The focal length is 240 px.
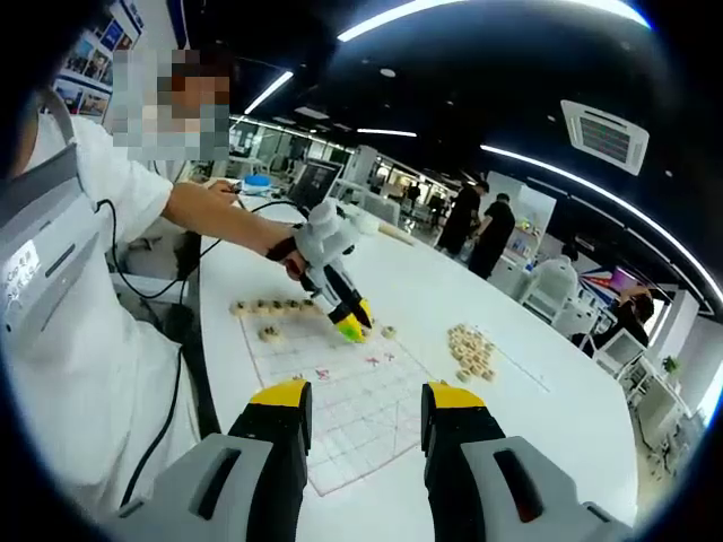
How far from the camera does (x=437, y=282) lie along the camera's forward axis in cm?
80.1

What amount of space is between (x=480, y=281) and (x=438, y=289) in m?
0.45

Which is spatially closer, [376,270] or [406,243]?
[376,270]

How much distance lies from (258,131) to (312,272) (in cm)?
583.5

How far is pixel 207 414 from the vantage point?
202mm

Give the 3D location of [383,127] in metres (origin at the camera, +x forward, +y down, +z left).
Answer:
(4.624, -3.286, -0.394)

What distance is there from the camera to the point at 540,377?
16.83 inches

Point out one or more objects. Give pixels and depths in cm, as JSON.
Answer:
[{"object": "chessboard", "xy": [349, 419], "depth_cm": 23.7}]

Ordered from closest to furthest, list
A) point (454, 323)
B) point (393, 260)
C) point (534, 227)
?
point (454, 323), point (393, 260), point (534, 227)

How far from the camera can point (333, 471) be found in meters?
0.17

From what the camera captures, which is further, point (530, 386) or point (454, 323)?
point (454, 323)

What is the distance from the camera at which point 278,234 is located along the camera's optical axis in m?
0.34

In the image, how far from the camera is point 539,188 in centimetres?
404.9

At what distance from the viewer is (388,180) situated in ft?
16.44

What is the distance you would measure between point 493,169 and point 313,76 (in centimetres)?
410.4

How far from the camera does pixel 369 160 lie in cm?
500.8

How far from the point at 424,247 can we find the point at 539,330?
0.73 metres

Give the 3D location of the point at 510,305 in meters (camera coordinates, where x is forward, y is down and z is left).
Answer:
(0.877, 0.135, -0.612)
